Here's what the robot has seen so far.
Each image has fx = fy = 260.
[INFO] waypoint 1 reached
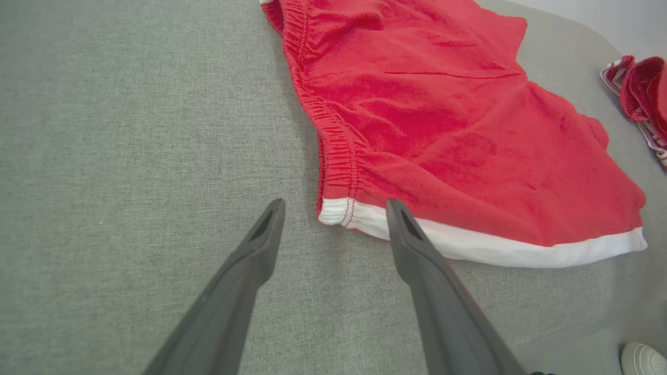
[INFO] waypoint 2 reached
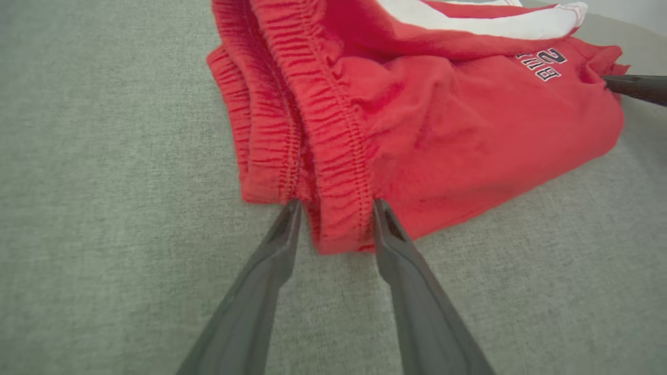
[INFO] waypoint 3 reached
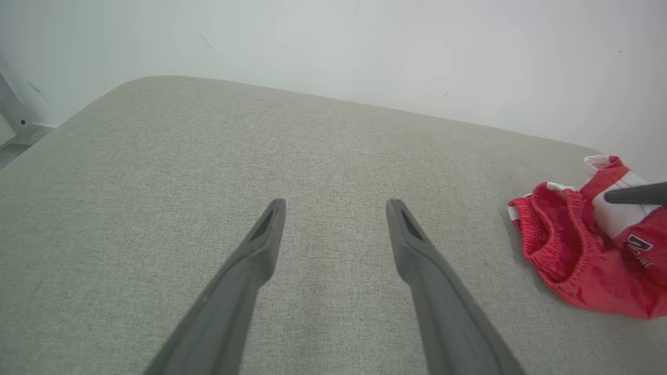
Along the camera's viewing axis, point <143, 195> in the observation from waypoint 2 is 0.100 metres out.
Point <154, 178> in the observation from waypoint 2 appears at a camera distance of 0.103 metres.
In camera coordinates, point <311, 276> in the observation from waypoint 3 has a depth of 0.201 metres.
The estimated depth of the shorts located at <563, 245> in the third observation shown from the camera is 0.221 metres.
